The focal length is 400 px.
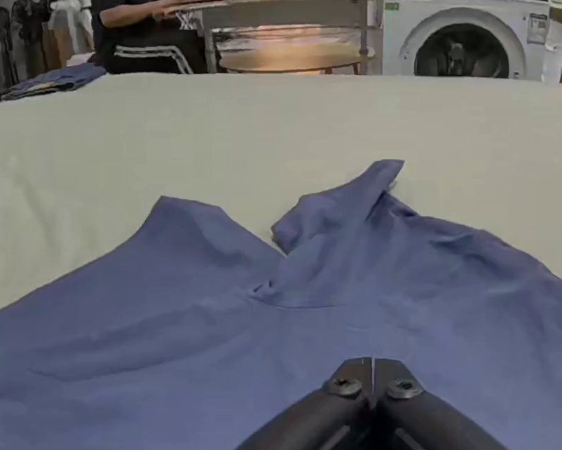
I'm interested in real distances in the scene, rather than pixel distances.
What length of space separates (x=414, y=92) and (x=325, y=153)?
1.124 ft

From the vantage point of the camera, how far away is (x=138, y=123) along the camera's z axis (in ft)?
2.277

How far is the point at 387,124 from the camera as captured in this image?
22.97 inches

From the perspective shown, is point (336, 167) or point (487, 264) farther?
point (336, 167)

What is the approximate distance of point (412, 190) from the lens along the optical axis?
0.415 metres

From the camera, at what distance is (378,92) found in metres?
0.736

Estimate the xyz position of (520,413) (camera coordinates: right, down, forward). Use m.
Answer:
(0.135, 0.118, 0.192)

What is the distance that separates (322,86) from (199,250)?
57.7 cm

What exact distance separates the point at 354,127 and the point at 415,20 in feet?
2.901

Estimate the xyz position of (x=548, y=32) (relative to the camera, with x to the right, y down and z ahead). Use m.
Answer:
(0.887, -0.657, 1.029)

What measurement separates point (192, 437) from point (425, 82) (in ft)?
2.637

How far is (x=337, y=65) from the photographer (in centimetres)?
156.1

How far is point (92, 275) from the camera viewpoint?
35.4cm

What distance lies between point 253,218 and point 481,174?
26.9cm

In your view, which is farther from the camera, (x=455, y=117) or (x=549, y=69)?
(x=549, y=69)

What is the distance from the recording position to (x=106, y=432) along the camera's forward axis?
0.742 feet

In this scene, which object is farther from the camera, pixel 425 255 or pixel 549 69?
pixel 549 69

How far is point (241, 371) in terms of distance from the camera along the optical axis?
0.257 meters

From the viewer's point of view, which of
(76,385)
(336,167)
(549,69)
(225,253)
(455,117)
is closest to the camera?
(76,385)

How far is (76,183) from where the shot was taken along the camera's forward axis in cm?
51.3

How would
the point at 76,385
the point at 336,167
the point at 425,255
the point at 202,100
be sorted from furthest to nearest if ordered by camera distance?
the point at 202,100 > the point at 336,167 > the point at 425,255 > the point at 76,385

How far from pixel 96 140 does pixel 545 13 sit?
136.0 centimetres

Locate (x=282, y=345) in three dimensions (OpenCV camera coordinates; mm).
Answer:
(-1, 83, 270)
